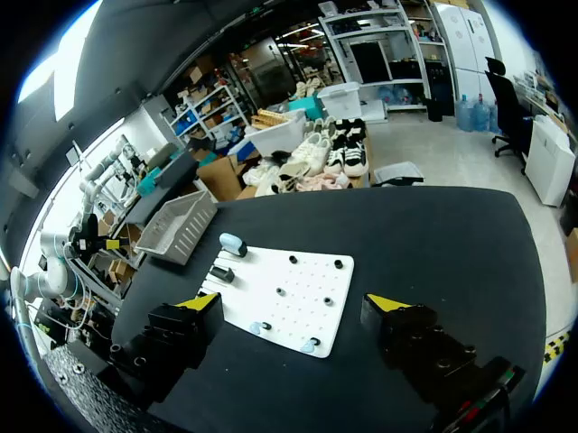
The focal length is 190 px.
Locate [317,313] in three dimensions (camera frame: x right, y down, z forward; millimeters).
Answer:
(34, 123, 247)

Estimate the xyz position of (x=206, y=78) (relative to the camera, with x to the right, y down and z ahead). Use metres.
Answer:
(-1.693, -2.907, 2.586)

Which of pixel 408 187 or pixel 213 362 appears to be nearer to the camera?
pixel 213 362

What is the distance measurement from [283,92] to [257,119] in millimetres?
2931

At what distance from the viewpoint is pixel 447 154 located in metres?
1.356

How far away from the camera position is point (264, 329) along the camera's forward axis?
0.851 feet

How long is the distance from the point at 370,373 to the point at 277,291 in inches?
7.29

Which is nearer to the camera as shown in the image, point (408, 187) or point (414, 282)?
point (414, 282)

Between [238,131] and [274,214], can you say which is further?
[238,131]

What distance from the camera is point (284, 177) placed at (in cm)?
83.8

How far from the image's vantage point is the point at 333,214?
37.4 centimetres

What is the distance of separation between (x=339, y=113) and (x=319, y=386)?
4.734 feet

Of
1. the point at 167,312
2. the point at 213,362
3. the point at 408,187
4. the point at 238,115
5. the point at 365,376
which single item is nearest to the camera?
the point at 167,312

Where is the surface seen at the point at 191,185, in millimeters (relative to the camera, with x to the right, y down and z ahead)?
(-881, -359, 1469)

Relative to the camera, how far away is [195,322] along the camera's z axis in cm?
6.7

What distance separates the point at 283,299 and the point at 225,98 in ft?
12.845

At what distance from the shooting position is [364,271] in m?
0.270

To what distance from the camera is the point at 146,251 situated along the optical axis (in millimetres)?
508

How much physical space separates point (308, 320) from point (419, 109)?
11.290 feet

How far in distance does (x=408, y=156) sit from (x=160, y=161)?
386.9 cm

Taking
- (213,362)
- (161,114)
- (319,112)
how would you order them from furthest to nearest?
(161,114), (319,112), (213,362)

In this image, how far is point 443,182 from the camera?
1190mm

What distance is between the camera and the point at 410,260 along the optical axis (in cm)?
24.7
